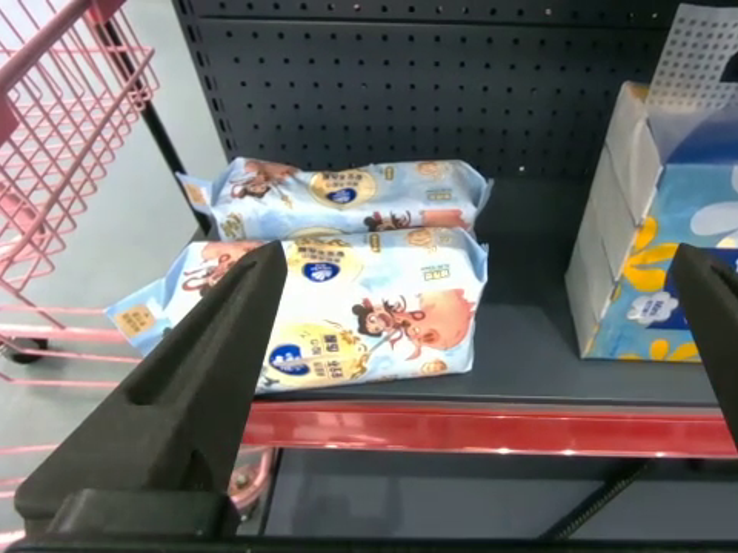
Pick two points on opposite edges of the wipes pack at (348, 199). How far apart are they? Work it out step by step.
Actual size ≈ 25.5 cm
Opposite edges: (191, 199), (485, 199)
Size in the image = 485 − 191 = 294 px
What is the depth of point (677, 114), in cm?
31.1
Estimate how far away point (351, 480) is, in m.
0.74
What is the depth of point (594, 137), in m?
0.55
